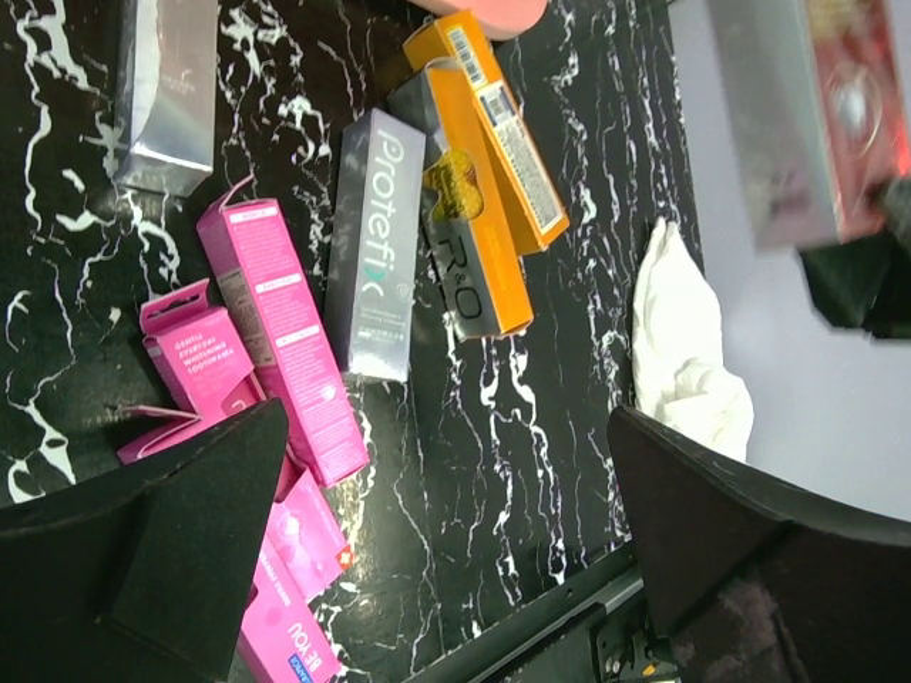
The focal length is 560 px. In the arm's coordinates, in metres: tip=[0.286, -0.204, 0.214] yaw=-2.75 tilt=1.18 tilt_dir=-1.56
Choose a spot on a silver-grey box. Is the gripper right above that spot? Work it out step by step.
Silver-grey box: pixel (377, 205)
Spot straight below the gripper: (198, 425)
Gap right in the image ≈ 0.082 m
Gap up in the image ≈ 0.137 m
Image right, in the arm's axes = (cos(yaw), sin(yaw)) = (cos(-2.75), sin(-2.75)) = (-0.924, -0.382)
Image up, in the arm's axes = (-sin(yaw), cos(yaw)) = (0.382, -0.924)
Move = gap right · image right + gap up · image up = 0.082 · (-0.924, -0.382) + 0.137 · (0.382, -0.924) = (-0.023, -0.158) m
New position = tip + move = (0.286, -0.204) + (-0.023, -0.158) = (0.263, -0.362) m
Length of the move = √((-0.023)² + (-0.158)²) = 0.160 m
Lined up (within 0.02 m)? 0.160 ≥ 0.02, so no
